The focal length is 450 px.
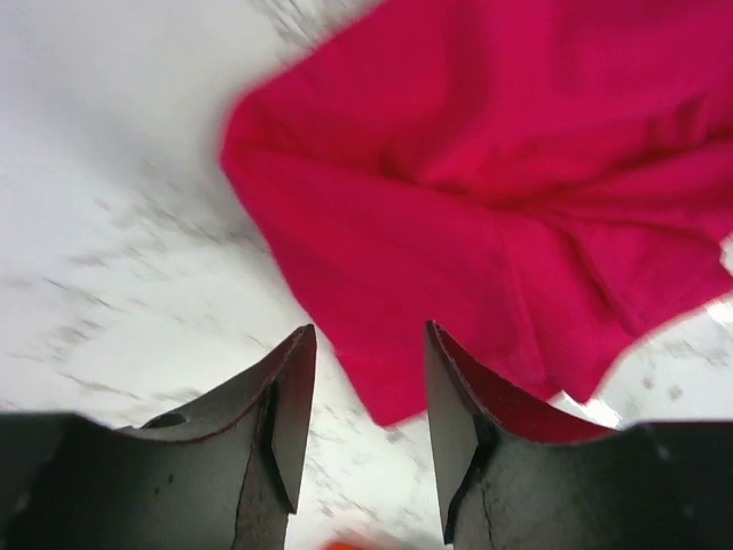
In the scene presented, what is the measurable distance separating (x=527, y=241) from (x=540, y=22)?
0.089 meters

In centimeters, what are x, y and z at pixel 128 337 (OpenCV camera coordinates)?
(-11.9, 3.0, 21.8)

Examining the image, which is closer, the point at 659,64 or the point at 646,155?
the point at 659,64

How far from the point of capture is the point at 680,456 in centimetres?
3.2

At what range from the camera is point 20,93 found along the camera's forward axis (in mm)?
168

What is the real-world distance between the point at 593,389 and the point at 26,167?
289mm

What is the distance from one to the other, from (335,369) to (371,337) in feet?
0.110

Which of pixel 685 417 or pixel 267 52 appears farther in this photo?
pixel 685 417

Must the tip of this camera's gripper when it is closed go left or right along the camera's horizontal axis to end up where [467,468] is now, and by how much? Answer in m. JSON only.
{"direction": "right", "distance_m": 0.019}

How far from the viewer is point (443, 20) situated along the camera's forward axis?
0.175 meters

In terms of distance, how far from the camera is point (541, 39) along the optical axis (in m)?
0.180

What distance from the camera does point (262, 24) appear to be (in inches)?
6.74

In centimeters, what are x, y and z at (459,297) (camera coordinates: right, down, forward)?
(4.1, 1.0, 21.5)

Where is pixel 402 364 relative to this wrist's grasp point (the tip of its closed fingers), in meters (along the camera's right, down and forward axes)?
(0.017, 0.028, 0.087)

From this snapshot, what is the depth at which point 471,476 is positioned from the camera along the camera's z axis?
77mm

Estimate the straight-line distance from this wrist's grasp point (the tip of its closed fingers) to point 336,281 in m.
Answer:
0.065

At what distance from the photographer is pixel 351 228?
7.78 inches

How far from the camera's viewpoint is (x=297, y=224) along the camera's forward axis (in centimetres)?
19.3

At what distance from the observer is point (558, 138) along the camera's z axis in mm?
204

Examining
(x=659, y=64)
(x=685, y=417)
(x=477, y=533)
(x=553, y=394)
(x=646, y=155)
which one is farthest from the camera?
(x=685, y=417)

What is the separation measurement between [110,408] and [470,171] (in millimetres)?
217

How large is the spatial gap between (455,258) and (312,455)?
5.99 inches

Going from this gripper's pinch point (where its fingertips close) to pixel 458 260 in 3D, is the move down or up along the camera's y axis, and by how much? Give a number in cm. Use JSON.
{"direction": "up", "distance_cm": 2.6}

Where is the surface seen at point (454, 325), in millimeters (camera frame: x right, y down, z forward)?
(40, 25, 225)

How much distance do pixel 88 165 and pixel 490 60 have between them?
6.69 inches

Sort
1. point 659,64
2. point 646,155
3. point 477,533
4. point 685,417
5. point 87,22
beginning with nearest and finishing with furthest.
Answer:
1. point 477,533
2. point 87,22
3. point 659,64
4. point 646,155
5. point 685,417

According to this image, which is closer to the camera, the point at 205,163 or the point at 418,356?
the point at 205,163
